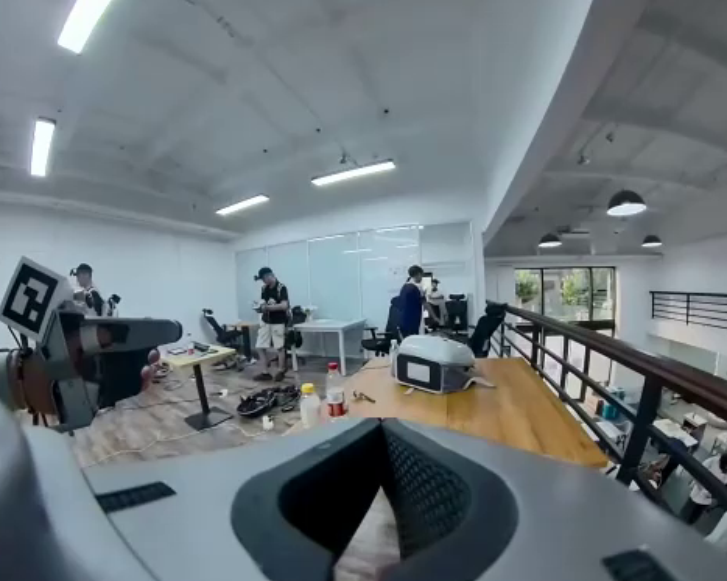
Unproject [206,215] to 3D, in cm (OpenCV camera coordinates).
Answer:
(-343.8, -163.9, 461.9)

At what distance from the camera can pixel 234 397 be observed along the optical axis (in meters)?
2.658

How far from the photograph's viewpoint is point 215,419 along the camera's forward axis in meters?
2.085

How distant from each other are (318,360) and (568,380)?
19.947 ft

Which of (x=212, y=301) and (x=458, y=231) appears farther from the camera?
(x=212, y=301)

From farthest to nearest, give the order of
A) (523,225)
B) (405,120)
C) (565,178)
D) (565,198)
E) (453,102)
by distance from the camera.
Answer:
(523,225) → (565,198) → (565,178) → (405,120) → (453,102)

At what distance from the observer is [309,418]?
747mm

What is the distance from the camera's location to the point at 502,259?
5768mm

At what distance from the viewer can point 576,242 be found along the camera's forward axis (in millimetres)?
4462

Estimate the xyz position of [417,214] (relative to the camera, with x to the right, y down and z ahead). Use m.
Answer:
(0.925, -1.329, 3.917)

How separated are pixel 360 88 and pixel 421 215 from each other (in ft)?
7.120

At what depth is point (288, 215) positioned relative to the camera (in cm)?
494.7

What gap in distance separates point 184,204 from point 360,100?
3961mm

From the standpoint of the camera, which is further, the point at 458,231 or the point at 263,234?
the point at 263,234

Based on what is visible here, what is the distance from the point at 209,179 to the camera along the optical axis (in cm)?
430.5

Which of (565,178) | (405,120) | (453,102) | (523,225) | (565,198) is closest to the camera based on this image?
(453,102)

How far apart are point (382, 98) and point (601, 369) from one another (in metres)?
8.247

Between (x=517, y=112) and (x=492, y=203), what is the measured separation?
1581 mm

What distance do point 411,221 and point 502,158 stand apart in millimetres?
2045

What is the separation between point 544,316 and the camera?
1421 millimetres

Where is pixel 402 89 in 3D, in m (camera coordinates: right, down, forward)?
(0.431, -2.522, 2.438)

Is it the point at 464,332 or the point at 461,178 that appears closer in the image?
the point at 461,178

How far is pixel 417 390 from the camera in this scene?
102.9 centimetres
